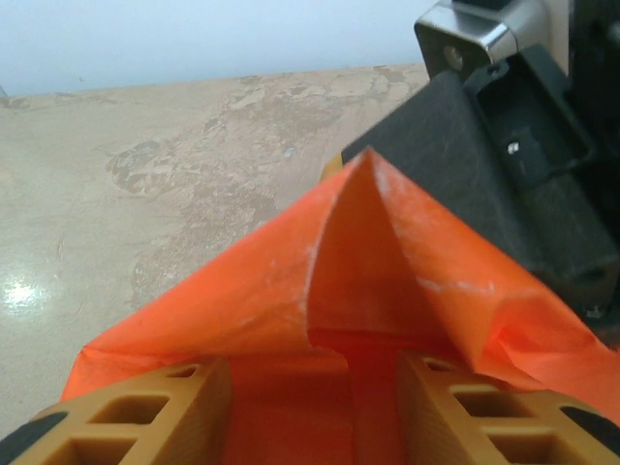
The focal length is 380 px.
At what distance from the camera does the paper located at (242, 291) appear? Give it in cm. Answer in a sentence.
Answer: Seen from the camera, the paper located at (242, 291) lies at a depth of 7.6 centimeters.
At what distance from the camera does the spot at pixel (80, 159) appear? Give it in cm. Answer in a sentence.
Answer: Seen from the camera, the spot at pixel (80, 159) lies at a depth of 37.2 centimeters.
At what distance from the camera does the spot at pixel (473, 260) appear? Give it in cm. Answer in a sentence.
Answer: Seen from the camera, the spot at pixel (473, 260) lies at a depth of 6.9 centimeters.
